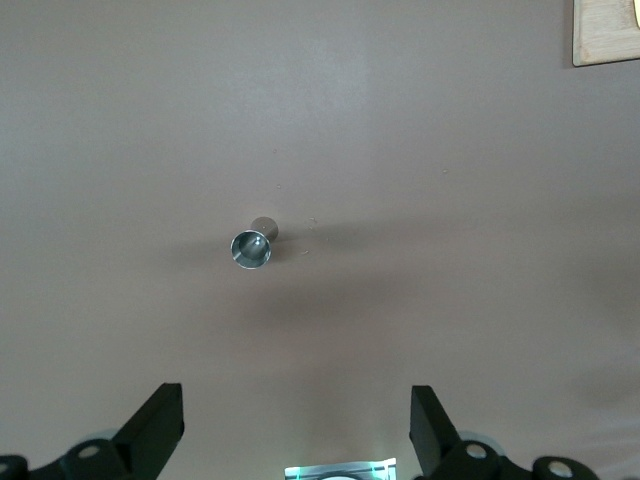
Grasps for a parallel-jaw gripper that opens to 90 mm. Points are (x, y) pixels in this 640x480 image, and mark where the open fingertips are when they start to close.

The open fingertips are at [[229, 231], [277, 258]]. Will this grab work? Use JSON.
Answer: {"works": true}

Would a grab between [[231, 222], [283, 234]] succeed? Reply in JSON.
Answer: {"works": true}

